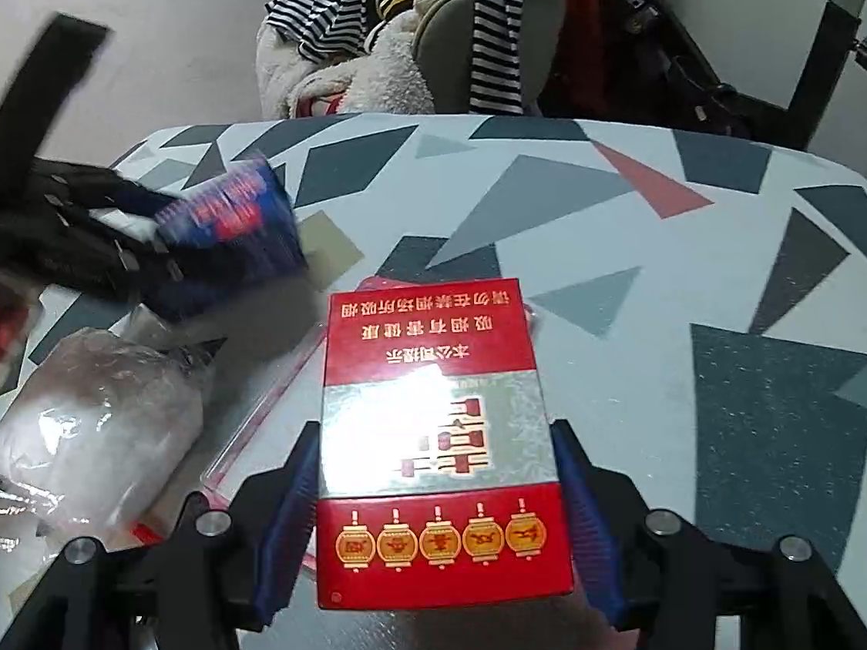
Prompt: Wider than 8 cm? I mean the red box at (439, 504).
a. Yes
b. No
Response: b

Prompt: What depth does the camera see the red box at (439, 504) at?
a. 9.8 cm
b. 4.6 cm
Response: a

